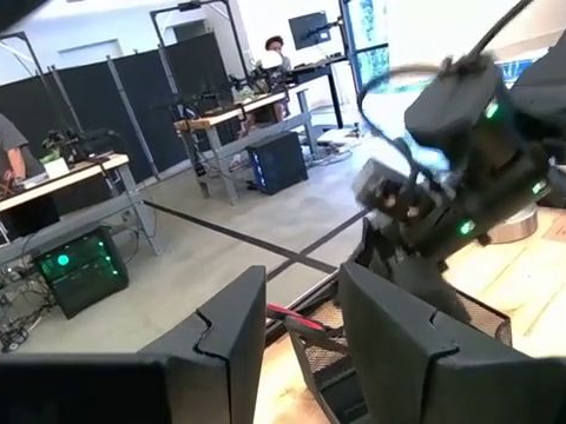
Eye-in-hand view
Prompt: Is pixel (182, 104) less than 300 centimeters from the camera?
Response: No.

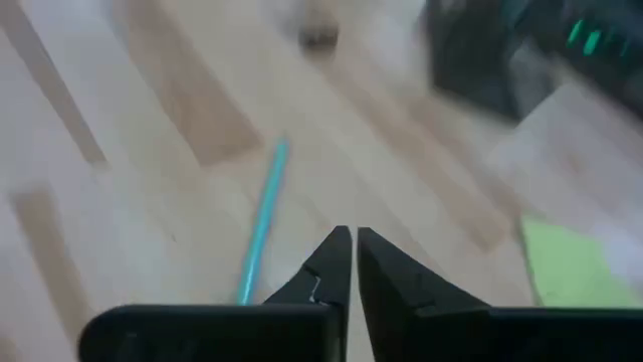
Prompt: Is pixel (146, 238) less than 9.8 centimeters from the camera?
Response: No.

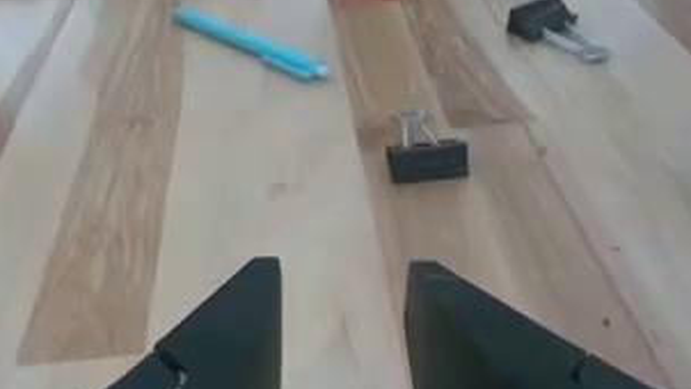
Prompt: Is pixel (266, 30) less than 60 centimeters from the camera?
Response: Yes.

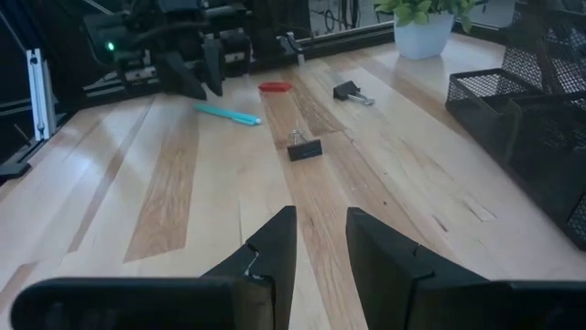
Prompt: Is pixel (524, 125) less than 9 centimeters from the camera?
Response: No.

